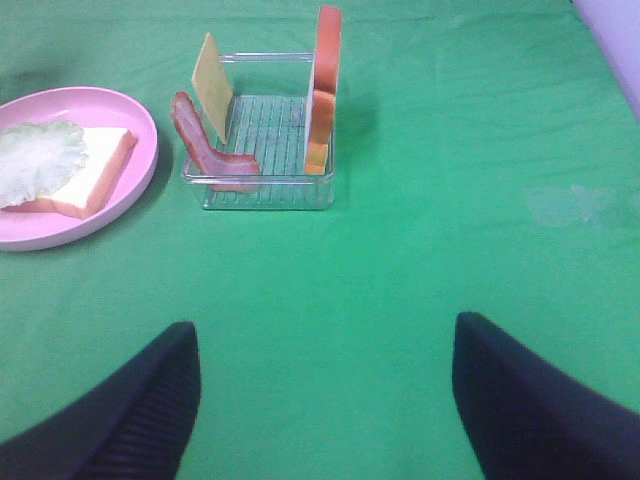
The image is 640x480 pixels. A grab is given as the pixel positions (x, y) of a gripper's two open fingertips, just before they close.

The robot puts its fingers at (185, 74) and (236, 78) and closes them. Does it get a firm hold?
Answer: Yes

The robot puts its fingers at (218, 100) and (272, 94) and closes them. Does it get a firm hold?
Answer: No

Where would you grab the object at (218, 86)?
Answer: [[183, 81], [235, 79]]

